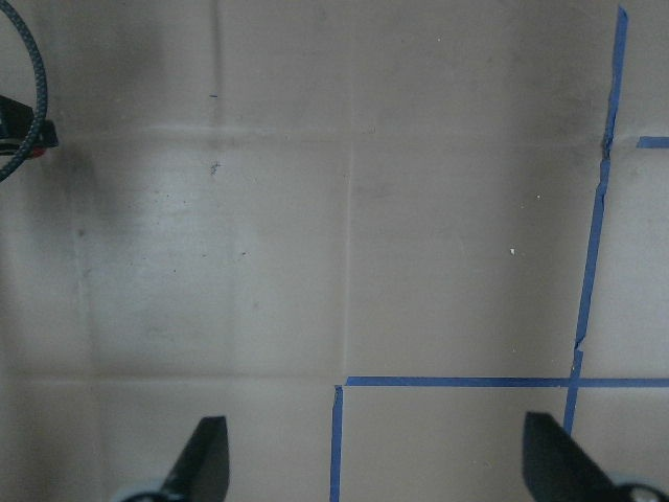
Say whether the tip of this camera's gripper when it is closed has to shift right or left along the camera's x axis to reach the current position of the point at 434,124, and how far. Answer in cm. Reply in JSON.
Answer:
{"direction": "right", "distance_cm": 7.4}

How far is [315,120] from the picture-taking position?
1.395ft

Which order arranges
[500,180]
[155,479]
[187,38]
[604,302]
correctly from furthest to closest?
[155,479], [604,302], [500,180], [187,38]

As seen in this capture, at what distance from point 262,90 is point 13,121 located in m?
0.188

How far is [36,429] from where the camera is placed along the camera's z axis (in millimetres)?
486

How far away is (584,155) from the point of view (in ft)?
1.429

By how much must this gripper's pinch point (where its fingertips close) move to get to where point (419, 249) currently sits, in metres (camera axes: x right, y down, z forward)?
(0.066, -0.061, 0.292)

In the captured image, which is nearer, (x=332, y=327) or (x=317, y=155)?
(x=317, y=155)

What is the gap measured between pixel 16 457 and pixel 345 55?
511 mm

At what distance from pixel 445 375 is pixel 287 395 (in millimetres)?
158

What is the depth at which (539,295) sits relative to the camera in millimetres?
465

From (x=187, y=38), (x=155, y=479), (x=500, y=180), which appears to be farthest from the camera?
(x=155, y=479)

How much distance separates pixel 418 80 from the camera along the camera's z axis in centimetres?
41.9

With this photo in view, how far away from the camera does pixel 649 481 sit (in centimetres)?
51.5

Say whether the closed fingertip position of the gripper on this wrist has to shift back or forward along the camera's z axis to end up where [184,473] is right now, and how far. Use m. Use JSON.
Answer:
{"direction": "back", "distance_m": 0.047}

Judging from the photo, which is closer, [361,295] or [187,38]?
[187,38]

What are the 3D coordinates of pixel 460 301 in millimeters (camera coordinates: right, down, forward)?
(119, 47, 465)

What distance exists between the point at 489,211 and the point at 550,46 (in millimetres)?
149

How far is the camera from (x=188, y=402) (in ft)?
1.586

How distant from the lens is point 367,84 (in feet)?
1.374

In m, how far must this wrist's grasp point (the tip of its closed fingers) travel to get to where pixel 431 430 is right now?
0.368

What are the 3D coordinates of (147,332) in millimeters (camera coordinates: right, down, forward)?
(-181, 76, 466)

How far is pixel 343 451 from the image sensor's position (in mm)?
500

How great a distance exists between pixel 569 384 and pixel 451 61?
0.334 meters

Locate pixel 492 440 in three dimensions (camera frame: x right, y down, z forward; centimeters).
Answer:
(16.2, 19.4, 50.1)

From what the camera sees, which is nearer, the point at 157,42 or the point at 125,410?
the point at 157,42

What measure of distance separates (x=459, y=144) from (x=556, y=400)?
0.277 metres
